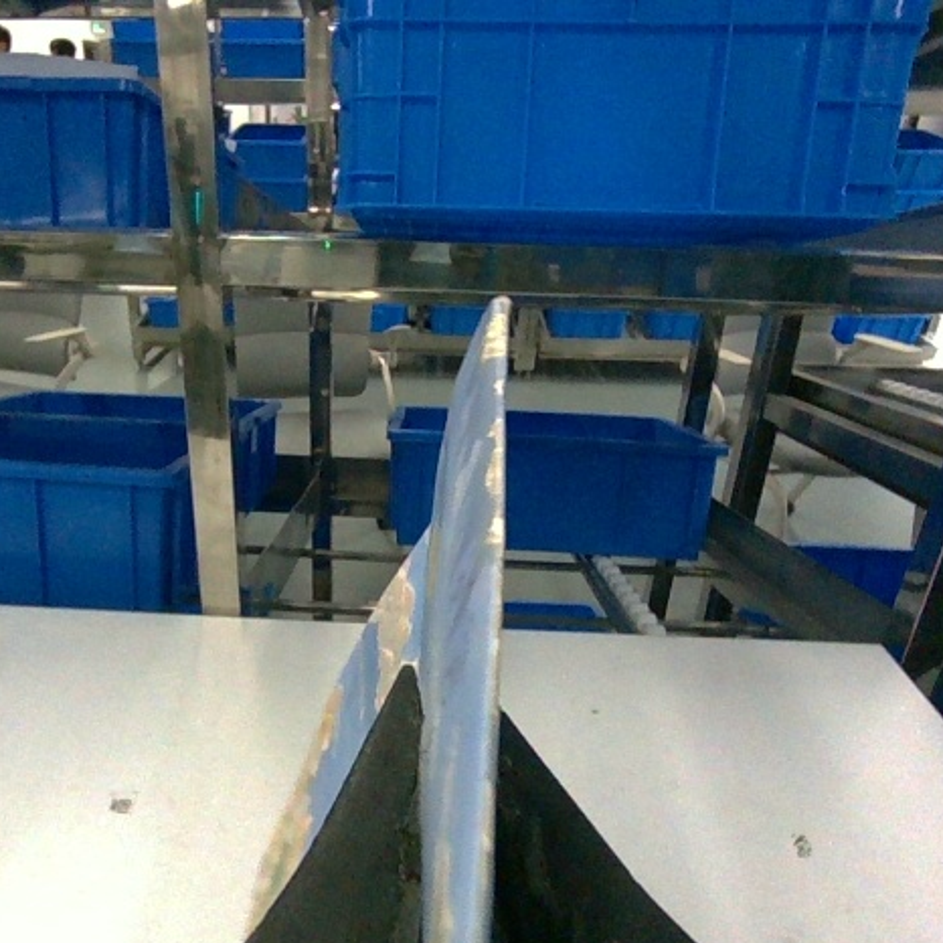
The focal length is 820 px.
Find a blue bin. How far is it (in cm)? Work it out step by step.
Pixel: (460, 142)
Edges: (340, 122), (899, 122)
Apparent span = 899 − 340 = 559 px
Physical span ≈ 40.0 cm
Distance from the camera = focal length × physical span / apparent span = 820 × 40.0 / 559 = 58.7 cm
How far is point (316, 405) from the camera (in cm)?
140.7
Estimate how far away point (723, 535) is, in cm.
123.6
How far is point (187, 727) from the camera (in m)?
0.641
